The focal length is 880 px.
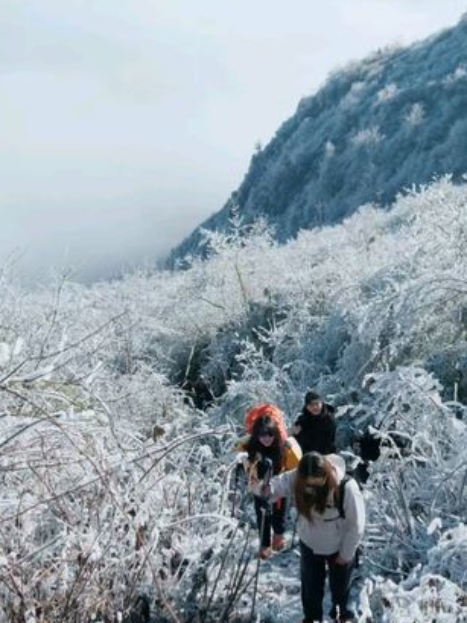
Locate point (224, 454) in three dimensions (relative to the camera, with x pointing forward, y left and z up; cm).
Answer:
(890, 8, -138)

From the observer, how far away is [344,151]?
4444 cm

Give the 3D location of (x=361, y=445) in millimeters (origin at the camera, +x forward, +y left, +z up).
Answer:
(8830, -1254, -1285)

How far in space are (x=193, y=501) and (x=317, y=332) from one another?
7881 mm

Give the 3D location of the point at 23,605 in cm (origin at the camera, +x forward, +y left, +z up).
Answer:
(386, 87, -120)

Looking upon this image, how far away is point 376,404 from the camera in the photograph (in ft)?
27.8

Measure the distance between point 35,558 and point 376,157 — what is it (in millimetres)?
39878

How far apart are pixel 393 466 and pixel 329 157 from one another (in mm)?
38607

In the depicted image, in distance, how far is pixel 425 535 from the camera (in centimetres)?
667

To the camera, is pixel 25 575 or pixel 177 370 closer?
pixel 25 575

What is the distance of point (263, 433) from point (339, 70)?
164 feet

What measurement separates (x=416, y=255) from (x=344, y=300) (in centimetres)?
153

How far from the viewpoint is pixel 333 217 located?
134ft

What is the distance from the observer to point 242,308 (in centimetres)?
1648

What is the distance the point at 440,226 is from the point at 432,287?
126 inches

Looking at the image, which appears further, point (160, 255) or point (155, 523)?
point (160, 255)

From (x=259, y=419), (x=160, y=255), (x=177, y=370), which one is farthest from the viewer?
(x=160, y=255)

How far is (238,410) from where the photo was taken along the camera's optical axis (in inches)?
496

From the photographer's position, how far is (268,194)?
46.9m

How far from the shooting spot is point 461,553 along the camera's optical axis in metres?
5.15

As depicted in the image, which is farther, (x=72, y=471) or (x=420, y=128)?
(x=420, y=128)

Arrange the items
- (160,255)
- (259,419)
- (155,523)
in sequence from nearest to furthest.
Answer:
1. (155,523)
2. (259,419)
3. (160,255)

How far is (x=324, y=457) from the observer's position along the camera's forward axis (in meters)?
5.92
